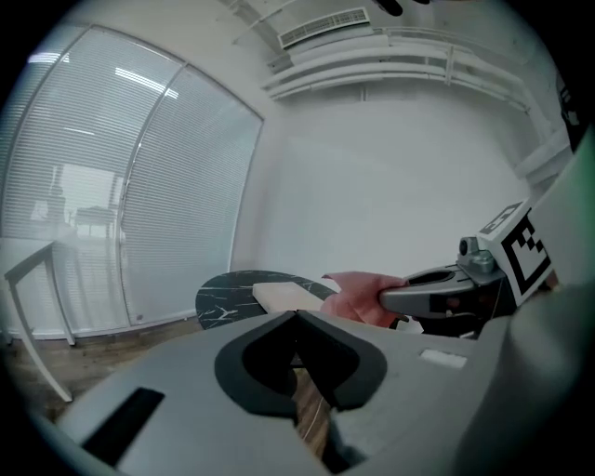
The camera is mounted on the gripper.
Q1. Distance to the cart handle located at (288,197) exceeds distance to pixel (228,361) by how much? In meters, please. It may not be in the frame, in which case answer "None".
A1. None

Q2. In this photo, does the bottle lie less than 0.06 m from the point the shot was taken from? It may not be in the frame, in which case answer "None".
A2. None

